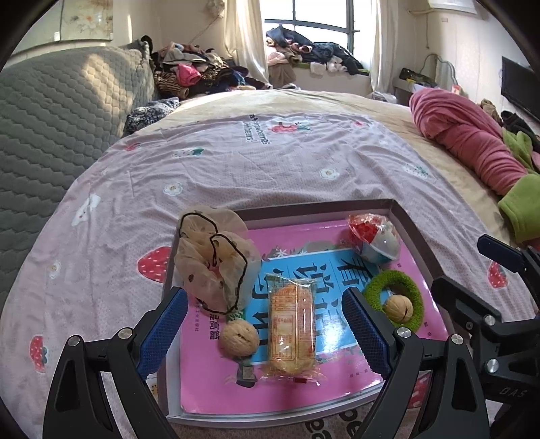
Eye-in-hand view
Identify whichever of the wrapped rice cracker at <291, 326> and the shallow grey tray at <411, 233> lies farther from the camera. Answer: the shallow grey tray
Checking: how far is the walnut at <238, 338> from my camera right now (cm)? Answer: 15.4 cm
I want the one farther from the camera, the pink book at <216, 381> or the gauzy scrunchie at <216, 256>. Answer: the gauzy scrunchie
